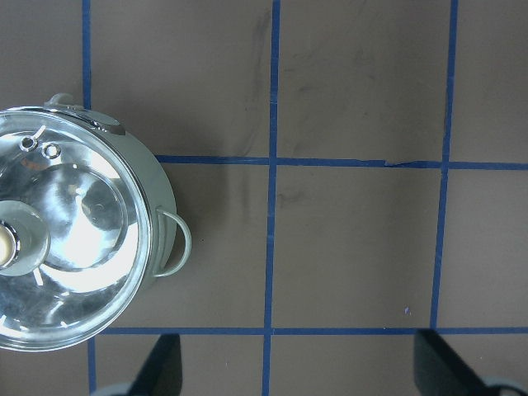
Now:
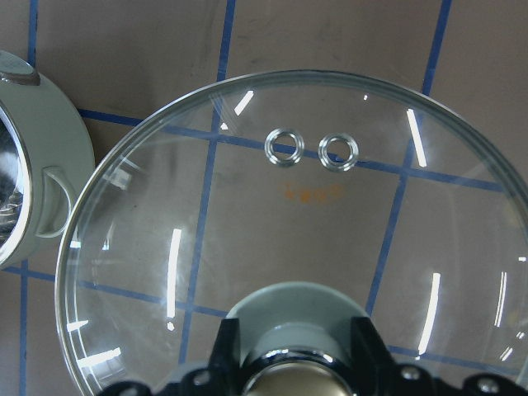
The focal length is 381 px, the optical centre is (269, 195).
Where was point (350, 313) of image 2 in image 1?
moved
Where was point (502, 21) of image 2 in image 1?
[498, 32]
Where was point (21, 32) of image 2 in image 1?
[76, 91]
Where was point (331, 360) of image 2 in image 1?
out of view
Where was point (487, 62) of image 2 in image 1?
[493, 65]
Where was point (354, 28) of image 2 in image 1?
[383, 51]
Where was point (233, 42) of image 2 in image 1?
[281, 75]
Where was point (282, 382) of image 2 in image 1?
out of view
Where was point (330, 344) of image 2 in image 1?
out of view
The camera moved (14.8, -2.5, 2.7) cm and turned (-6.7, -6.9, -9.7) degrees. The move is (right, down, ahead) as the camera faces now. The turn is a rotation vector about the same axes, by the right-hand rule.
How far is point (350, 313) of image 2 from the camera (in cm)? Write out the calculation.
In image 1: it moved, so can't triangulate
Depth by eye ≈ 15.7 cm
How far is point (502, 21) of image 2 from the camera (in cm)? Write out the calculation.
In image 1: (498, 32)
Lens distortion: small
Corrected for the turn = (498, 32) rotated by (6.7, 6.9, 9.7) degrees = (615, 11)
Disparity in x = 615 − 502 = 113 px
Pixels from centre = 615 − 269 = 346 px
Depth = (focal length × move right − pixels from centre × move ahead) ÷ disparity = (381 × 14.8 − 346 × 2.7) ÷ 113 = (5638.8 − 934.2) ÷ 113 = 4704.6 ÷ 113 = 41.6 cm
